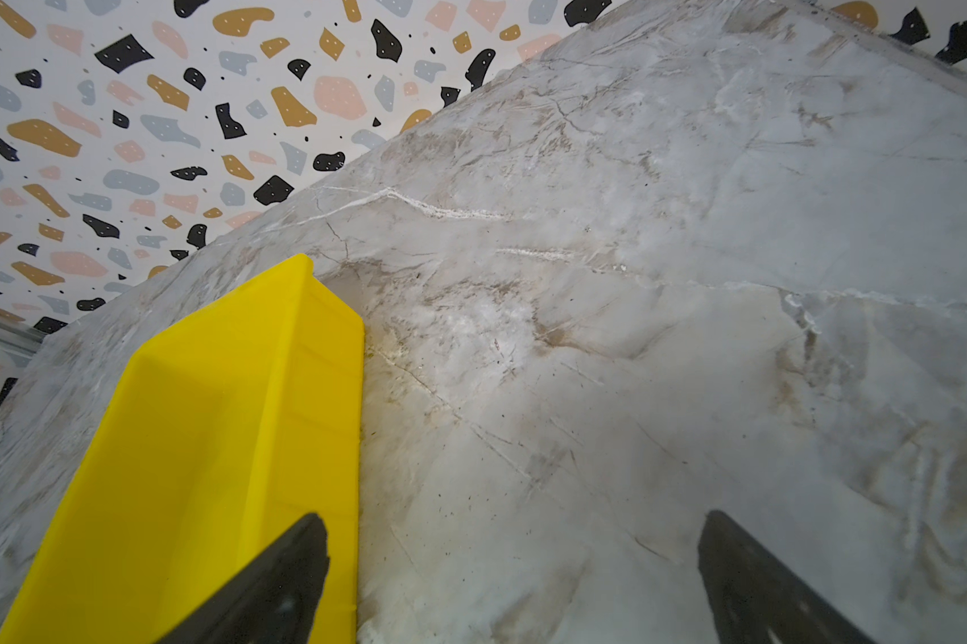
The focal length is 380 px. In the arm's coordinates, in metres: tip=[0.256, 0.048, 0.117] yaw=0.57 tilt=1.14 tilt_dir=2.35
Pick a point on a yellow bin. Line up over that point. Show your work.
Yellow bin: at (224, 448)
Where the gripper would land: (606, 569)
Error right in the picture ≈ -0.306 m
Error up in the picture ≈ 0.090 m
Picture right, in the arm's axes = (cos(yaw), sin(yaw)) = (cos(0.57), sin(0.57)) = (0.842, 0.540)
Picture up, in the arm's axes = (-sin(yaw), cos(yaw)) = (-0.540, 0.842)
Move = error right × picture right + error up × picture up = -0.306 × (0.842, 0.540) + 0.090 × (-0.540, 0.842) = (-0.306, -0.089) m
Goal = tip + move = (0.256, 0.048) + (-0.306, -0.089) = (-0.050, -0.041) m
Length of the move = √((-0.306)² + (-0.089)²) = 0.319 m
Lined up before the move (within 0.02 m)? 0.319 ≥ 0.02, so no
